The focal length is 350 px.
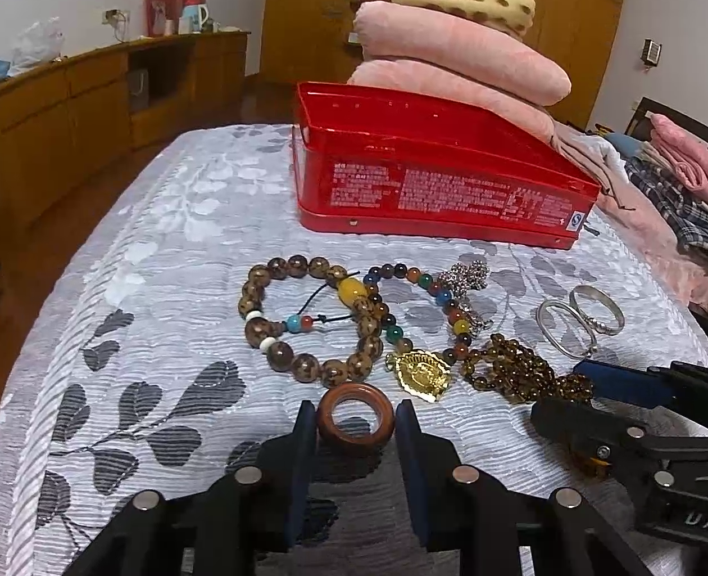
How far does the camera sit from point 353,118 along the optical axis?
379mm

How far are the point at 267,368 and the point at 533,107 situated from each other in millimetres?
1090

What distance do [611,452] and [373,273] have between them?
0.15 metres

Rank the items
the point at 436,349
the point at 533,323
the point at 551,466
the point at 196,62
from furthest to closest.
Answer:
1. the point at 196,62
2. the point at 533,323
3. the point at 436,349
4. the point at 551,466

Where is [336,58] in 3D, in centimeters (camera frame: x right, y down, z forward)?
(-18.4, -247.5, 310.9)

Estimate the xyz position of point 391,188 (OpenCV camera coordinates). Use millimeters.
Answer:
(23, -62, 208)

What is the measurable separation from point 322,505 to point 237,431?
4.1 centimetres

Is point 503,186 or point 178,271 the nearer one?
point 178,271

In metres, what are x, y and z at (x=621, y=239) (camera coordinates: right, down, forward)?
(0.330, -0.069, 0.330)

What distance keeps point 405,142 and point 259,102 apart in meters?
2.81

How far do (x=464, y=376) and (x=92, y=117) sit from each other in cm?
172.5

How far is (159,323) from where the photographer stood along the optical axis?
146 millimetres

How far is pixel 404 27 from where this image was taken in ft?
2.43

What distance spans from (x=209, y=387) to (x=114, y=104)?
69.09 inches

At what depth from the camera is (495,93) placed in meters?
0.83

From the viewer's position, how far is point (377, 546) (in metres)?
0.09

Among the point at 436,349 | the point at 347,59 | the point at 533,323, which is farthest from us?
the point at 347,59

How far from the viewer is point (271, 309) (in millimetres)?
164

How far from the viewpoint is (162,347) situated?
0.447ft

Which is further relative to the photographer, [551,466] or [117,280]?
[117,280]

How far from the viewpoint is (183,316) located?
15.1 centimetres

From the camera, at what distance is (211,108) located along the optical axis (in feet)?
6.72

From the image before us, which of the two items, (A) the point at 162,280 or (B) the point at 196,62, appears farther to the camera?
(B) the point at 196,62
